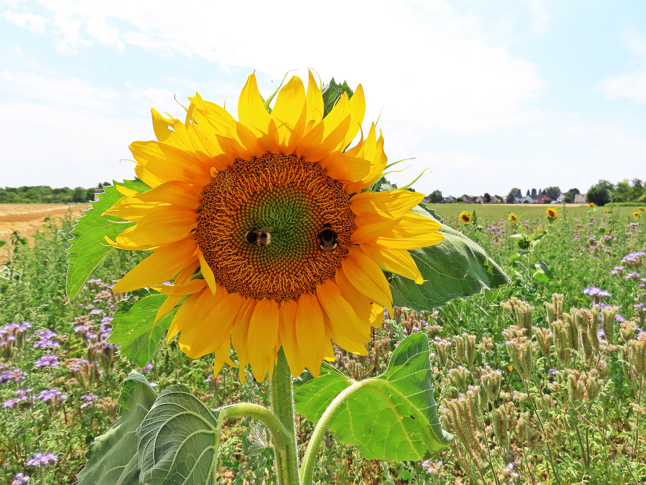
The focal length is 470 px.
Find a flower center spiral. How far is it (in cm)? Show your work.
Position in the image: (277, 217)
Edge pixels: (199, 243), (350, 209)
Span in pixels = √((350 - 199)² + (243 - 209)²) = 155 px
Actual span ≈ 8.5 cm
Distance = focal length × actual span / span in pixels = 470 × 8.5 / 155 = 25.8 cm
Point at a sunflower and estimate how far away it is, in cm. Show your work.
Position in the image: (270, 227)
Edge pixels: (136, 173), (422, 281)
Span in pixels = √((422 - 136)² + (281 - 173)²) = 306 px
Actual span ≈ 16.1 cm
Distance = focal length × actual span / span in pixels = 470 × 16.1 / 306 = 24.7 cm
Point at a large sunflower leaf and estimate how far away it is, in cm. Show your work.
Position in the image: (381, 407)
Edge pixels: (295, 400), (436, 411)
Span in pixels = √((436 - 295)² + (411 - 400)²) = 141 px
Actual span ≈ 9.2 cm
Distance = focal length × actual span / span in pixels = 470 × 9.2 / 141 = 30.7 cm
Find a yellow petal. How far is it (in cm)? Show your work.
Position in the image: (310, 332)
Edge pixels: (307, 292), (315, 376)
Span in pixels = √((315 - 307)² + (376 - 292)²) = 84 px
Actual span ≈ 4.6 cm
Distance = focal length × actual span / span in pixels = 470 × 4.6 / 84 = 25.7 cm
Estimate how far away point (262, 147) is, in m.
0.24
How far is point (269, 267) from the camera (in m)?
0.26
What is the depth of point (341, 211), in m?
0.25
